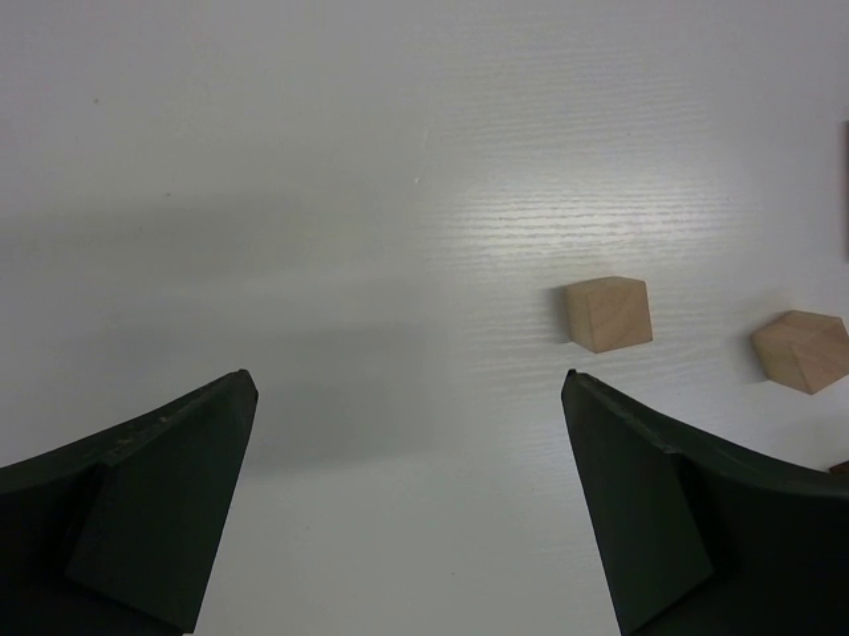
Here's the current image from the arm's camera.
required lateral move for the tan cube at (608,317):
right
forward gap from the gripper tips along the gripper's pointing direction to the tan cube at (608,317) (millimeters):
73
